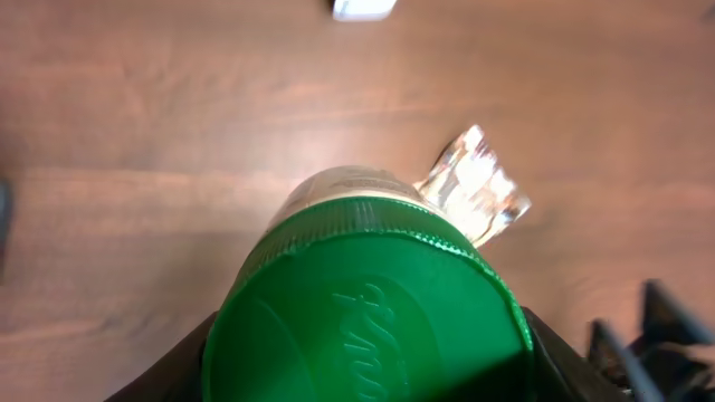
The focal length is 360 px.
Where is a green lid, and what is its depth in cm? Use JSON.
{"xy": [371, 312], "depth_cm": 6.9}
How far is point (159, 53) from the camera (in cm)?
42.4
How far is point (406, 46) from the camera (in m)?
0.53
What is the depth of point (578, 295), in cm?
59.6
